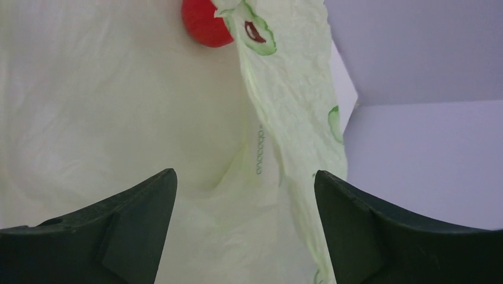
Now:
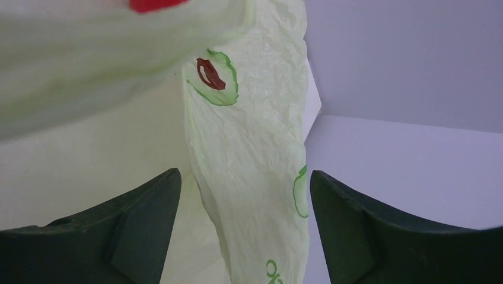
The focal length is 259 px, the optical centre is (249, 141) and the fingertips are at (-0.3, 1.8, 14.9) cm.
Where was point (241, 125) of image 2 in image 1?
[281, 69]
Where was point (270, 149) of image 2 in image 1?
[306, 88]
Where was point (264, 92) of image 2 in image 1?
[296, 47]
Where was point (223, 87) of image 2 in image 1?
[265, 41]
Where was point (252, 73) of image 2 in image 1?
[286, 34]
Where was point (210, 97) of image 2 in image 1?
[256, 49]
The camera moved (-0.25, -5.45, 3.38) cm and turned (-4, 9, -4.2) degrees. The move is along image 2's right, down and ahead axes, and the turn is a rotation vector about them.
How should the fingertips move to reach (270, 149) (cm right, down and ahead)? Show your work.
Same point in image 1: (306, 88)
Lens distortion: small
With the camera's turn undone = (306, 88) rotated by (4, -9, 4.2) degrees = (269, 73)
Shift in y = 73 - 149 = -76 px
Pixels from centre = 73 - 141 = -68 px
Depth = (focal length * move down - pixels from centre * move ahead) / shift = (259 * (-5.45) - (-68) * 3.38) / (-76) = (-1411.55 - (-229.84)) / (-76) = -1181.71 / (-76) = 15.5 cm
Right of the camera = (x - centre x) * depth / focal length = (270 - 249) * 15.5 / 259 = 1.3 cm
Down from the camera = (y - centre y) * depth / focal length = (149 - 141) * 15.5 / 259 = 0.5 cm
Offset = (right, down, depth) - fingertips = (1.3, 0.5, 15.5) - (-0.3, 1.8, 14.9) = (1.6, -1.3, 0.6) cm
Would closing now pinch that exact spot? maybe
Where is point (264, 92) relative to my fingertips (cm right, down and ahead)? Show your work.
Same point in image 1: (296, 47)
Lens distortion: small
With the camera's turn undone = (296, 47) rotated by (4, -9, 4.2) degrees = (263, 30)
Shift in y = 30 - 92 = -62 px
Pixels from centre = 30 - 141 = -111 px
Depth = (focal length * move down - pixels from centre * move ahead) / shift = (259 * (-5.45) - (-111) * 3.38) / (-62) = (-1411.55 - (-375.18)) / (-62) = -1036.37 / (-62) = 16.7 cm
Right of the camera = (x - centre x) * depth / focal length = (264 - 249) * 16.7 / 259 = 1.0 cm
Down from the camera = (y - centre y) * depth / focal length = (92 - 141) * 16.7 / 259 = -3.2 cm
Offset = (right, down, depth) - fingertips = (1.0, -3.2, 16.7) - (-0.3, 1.8, 14.9) = (1.3, -5.0, 1.8) cm
Would closing now pinch that exact spot? no
